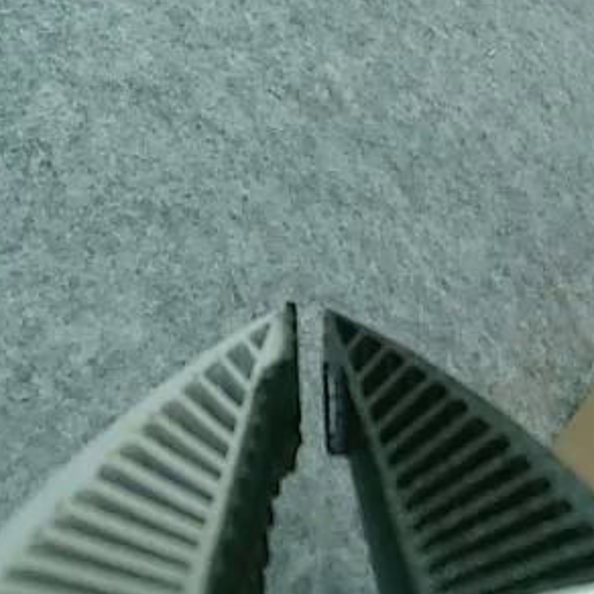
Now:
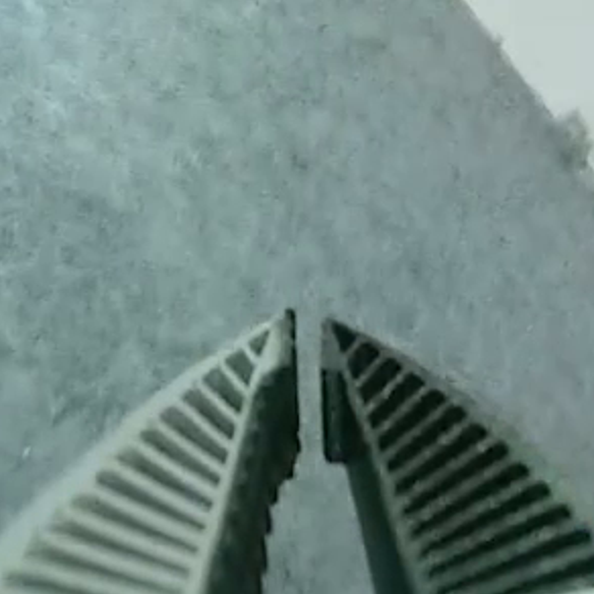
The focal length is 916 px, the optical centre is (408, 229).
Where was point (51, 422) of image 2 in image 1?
out of view
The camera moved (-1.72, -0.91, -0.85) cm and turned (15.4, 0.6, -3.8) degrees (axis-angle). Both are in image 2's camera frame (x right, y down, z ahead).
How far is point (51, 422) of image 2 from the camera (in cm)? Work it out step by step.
Same point in image 1: out of view, so can't triangulate
Depth by eye ≈ 20.3 cm
